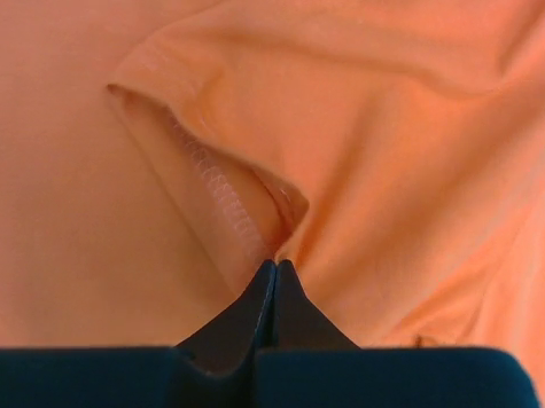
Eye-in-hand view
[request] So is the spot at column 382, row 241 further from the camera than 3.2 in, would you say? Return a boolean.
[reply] True
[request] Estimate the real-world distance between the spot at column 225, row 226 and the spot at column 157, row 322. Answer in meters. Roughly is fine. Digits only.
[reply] 0.04
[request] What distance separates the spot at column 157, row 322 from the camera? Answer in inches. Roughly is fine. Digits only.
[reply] 7
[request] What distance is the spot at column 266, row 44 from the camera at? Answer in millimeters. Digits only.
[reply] 152
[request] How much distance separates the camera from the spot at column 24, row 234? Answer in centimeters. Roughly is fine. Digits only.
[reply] 15
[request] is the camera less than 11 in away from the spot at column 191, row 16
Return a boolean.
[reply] True
